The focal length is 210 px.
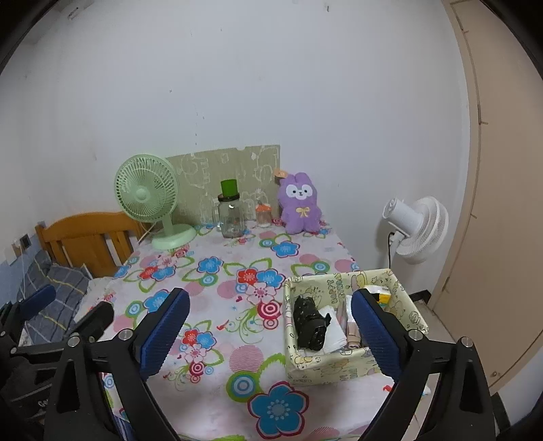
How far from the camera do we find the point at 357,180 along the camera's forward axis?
2.552ft

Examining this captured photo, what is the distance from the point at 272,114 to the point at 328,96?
22.2 cm

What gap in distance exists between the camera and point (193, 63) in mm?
536

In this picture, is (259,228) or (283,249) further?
(259,228)

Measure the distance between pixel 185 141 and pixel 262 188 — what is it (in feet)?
1.128

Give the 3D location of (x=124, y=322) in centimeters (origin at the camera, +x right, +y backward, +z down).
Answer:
(-32.7, -35.5, 20.2)

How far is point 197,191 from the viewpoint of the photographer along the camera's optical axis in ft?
2.489

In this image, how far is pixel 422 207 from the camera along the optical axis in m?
0.681

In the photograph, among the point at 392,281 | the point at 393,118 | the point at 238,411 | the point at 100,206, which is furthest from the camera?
the point at 100,206

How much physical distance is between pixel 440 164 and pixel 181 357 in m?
1.247

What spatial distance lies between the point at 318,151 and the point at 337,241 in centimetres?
34.3

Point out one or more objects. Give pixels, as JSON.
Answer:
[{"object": "glass jar", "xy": [231, 217]}]

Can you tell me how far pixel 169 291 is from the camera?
458 millimetres

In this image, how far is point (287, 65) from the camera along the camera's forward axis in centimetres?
57.1

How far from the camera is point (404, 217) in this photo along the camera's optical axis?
2.184ft

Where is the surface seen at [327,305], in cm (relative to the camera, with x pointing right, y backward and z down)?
(10.4, -35.3, 13.1)

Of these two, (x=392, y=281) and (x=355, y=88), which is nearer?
(x=392, y=281)

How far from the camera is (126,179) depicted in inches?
19.25
